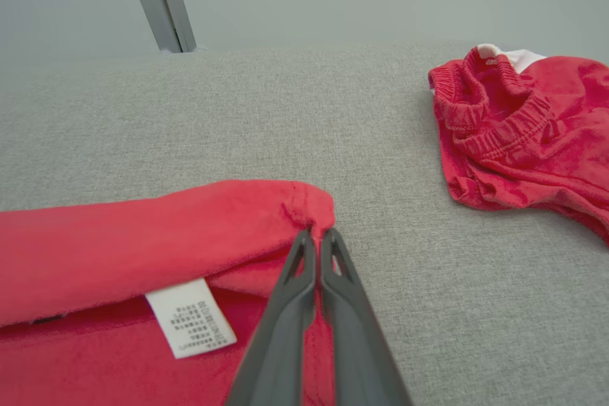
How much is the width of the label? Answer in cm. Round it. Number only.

2

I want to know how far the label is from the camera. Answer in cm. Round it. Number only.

11

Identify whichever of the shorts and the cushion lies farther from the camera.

cushion

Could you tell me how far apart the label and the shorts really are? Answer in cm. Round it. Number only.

22

